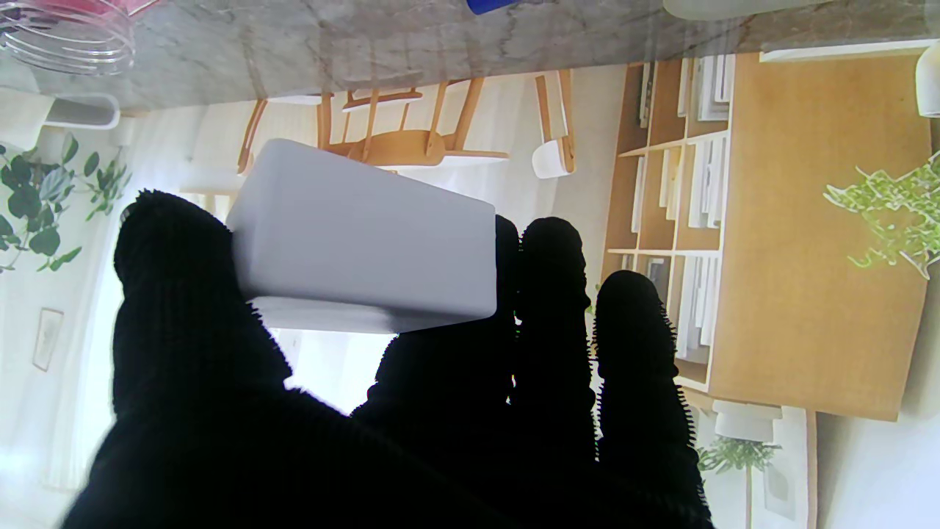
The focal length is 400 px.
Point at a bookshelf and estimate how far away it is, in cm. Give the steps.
Location: (771, 221)
Edges: (749, 401), (787, 63)
Apparent size = sqrt((787 - 749)**2 + (401 - 63)**2) = 340 px
Real size ~ 34.3 cm
Depth = focal length * real size / apparent size = 400 * 34.3 / 340 = 40.4 cm
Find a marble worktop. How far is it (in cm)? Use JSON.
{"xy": [366, 43], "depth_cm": 45.9}
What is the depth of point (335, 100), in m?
0.660
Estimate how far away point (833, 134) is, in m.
0.380
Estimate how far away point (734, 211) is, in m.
0.401
